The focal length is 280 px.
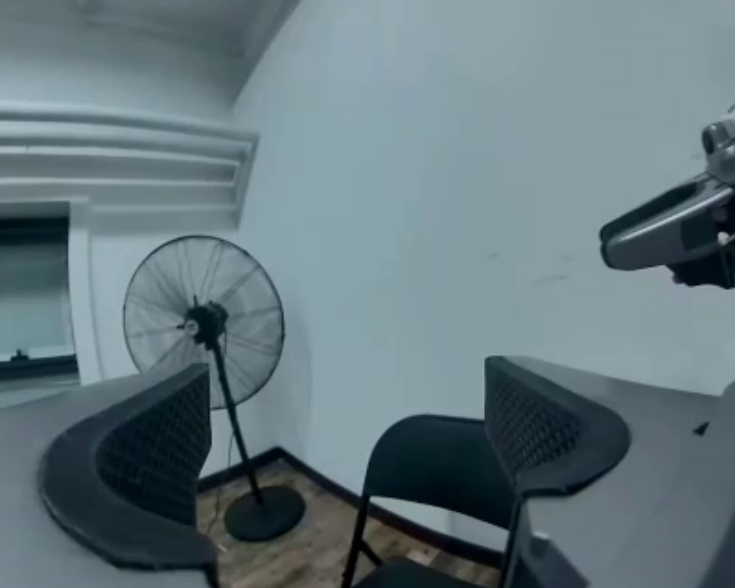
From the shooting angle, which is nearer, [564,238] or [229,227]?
[564,238]

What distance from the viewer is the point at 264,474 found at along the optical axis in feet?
5.362

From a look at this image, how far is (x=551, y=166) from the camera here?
0.512 meters

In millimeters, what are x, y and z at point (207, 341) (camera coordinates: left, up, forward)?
(720, -244, 1181)

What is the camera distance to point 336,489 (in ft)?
4.565

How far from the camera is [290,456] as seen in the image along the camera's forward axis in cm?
171.9

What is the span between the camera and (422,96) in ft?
2.207

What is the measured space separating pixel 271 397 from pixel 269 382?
0.360 ft

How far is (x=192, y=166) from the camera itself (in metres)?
1.515

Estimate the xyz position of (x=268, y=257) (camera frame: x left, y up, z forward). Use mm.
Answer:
(549, 192, 1477)

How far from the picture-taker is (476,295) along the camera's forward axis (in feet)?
2.320

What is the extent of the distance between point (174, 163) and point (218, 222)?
49.9cm

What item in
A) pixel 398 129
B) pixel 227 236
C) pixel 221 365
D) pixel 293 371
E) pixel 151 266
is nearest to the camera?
pixel 398 129

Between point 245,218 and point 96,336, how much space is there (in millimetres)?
1120

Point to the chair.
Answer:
[441, 550]

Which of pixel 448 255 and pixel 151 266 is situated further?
pixel 151 266

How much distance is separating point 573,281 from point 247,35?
8.928 feet

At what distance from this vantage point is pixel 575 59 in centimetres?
39.6
